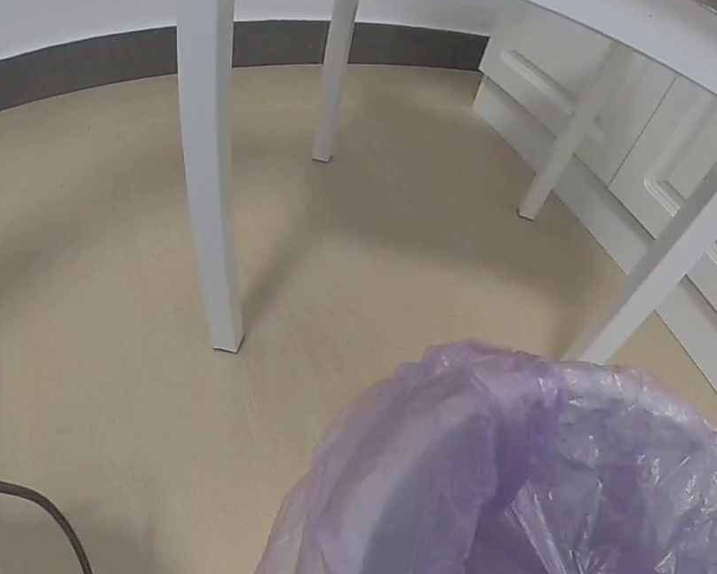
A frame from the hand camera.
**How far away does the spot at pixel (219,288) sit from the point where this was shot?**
0.397 m

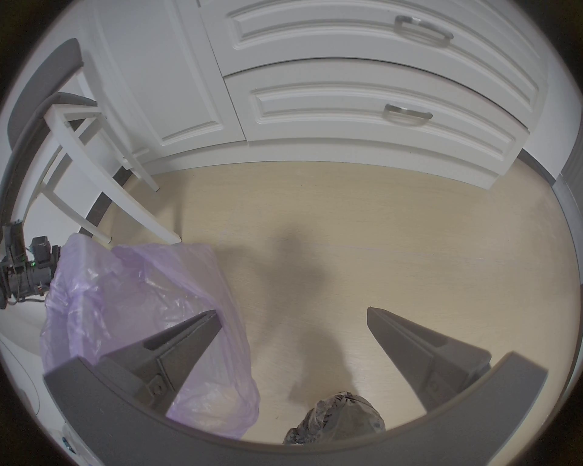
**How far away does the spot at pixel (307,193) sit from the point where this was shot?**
0.371 m

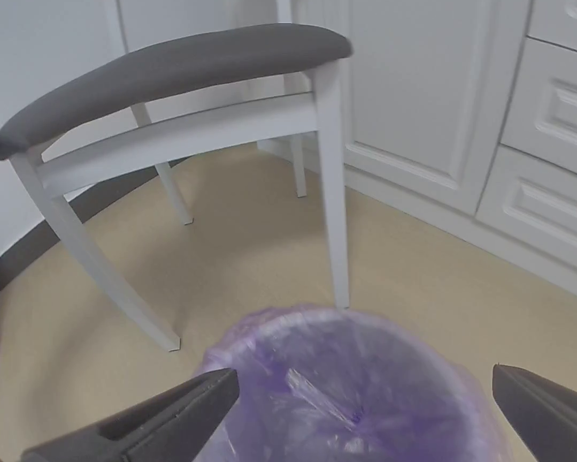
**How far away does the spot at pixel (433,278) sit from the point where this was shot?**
0.506 m

